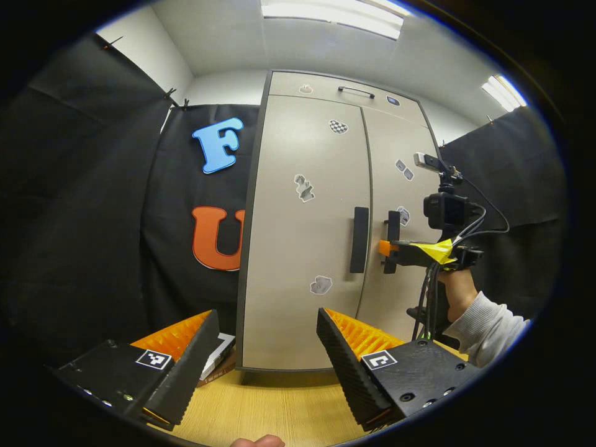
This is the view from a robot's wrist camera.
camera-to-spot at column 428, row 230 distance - 431 mm
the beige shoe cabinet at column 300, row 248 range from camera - 389 mm
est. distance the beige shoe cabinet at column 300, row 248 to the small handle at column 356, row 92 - 530 mm
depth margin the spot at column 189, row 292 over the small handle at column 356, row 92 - 284 mm
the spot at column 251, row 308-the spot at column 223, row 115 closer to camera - the spot at column 251, row 308
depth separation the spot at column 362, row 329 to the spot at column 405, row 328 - 302 mm
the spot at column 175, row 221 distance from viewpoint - 742 mm
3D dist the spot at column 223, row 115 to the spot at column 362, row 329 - 1137 mm
